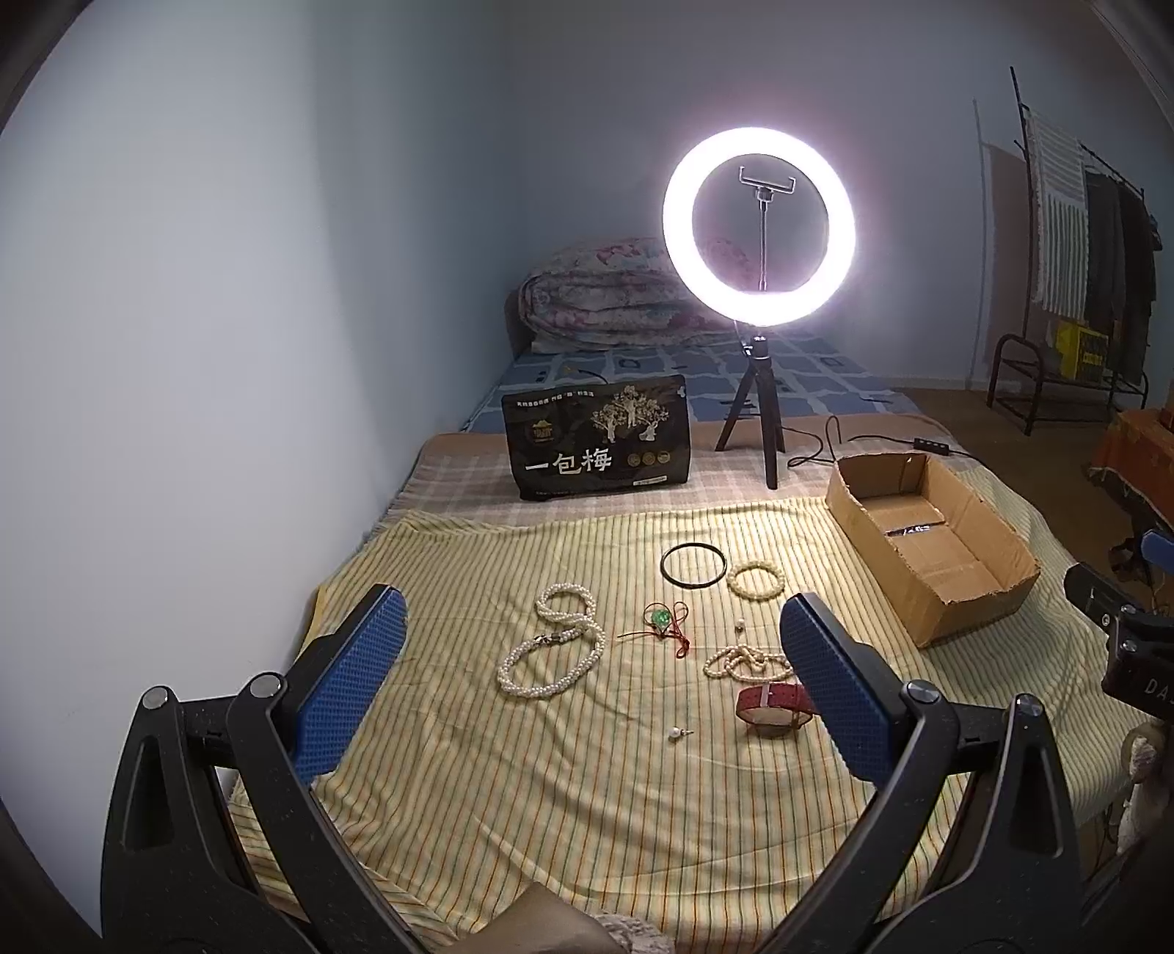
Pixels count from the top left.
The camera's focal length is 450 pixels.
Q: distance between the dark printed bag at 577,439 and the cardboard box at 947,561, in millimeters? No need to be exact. 490 millimetres
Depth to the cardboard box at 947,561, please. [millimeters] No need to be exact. 388 millimetres
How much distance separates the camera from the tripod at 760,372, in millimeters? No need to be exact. 576 millimetres
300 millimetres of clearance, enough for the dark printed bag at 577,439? yep
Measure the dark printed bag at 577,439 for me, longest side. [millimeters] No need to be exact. 236 millimetres
